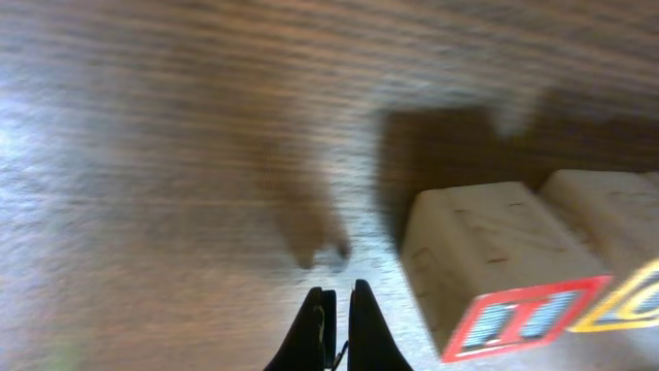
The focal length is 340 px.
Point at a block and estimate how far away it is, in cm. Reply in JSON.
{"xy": [507, 278], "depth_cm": 6.3}
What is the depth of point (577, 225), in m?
0.08
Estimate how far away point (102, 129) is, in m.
0.06
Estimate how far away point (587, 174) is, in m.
0.09
